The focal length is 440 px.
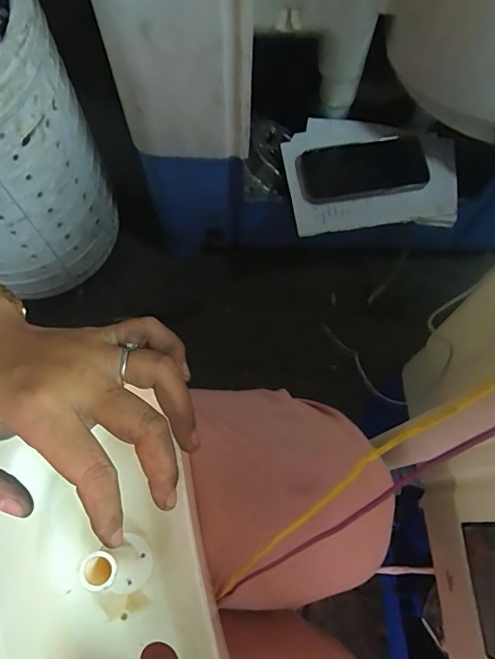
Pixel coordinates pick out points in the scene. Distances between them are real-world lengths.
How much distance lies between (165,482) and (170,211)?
0.59 m

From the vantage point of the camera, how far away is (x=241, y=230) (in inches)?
29.02

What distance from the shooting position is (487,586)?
31.0 centimetres

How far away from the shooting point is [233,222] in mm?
717

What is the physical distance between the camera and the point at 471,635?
33.3 centimetres

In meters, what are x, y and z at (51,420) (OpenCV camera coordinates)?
(-0.087, 0.042, 0.191)

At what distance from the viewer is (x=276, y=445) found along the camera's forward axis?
26.3 cm

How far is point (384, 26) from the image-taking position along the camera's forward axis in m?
0.61

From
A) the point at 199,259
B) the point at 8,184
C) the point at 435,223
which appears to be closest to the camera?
the point at 8,184

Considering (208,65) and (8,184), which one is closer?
(208,65)

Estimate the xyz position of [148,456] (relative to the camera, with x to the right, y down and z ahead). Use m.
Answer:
(-0.046, 0.060, 0.196)

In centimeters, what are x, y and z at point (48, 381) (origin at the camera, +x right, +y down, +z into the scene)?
(-9.1, 2.6, 19.9)

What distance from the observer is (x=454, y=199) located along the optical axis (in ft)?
2.07

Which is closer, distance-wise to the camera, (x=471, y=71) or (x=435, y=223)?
(x=471, y=71)

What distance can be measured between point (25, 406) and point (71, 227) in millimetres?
503

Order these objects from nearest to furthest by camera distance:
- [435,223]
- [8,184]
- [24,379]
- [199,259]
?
[24,379]
[8,184]
[435,223]
[199,259]

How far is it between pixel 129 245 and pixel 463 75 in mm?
556

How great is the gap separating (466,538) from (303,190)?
0.47 m

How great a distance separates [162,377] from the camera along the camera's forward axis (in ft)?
0.70

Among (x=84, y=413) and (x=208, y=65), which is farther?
(x=208, y=65)

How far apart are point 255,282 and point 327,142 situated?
9.86 inches

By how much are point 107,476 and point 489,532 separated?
281mm

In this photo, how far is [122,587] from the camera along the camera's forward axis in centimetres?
23.2
